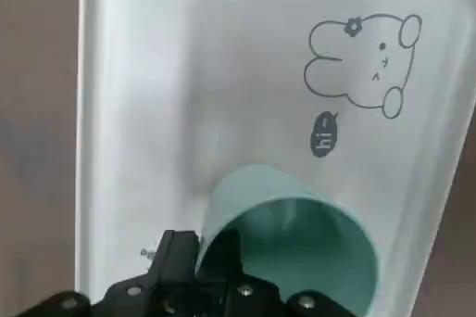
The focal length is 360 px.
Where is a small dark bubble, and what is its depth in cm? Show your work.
Position in the image: (324, 134)
Edges: (324, 111), (324, 156)
Apparent size = 156 − 111 = 45 px
Real size ≈ 2.7 cm
Distance from the camera = focal length × real size ÷ apparent size = 360 × 2.7 ÷ 45 = 21.6 cm
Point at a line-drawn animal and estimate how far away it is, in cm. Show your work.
Position in the image: (361, 64)
Edges: (308, 42), (410, 68)
Apparent size = √((410 − 308)² + (68 − 42)²) = 105 px
Real size ≈ 6.3 cm
Distance from the camera = focal length × real size ÷ apparent size = 360 × 6.3 ÷ 105 = 21.6 cm
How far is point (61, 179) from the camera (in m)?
0.21
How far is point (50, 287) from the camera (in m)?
0.23
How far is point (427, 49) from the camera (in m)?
0.20
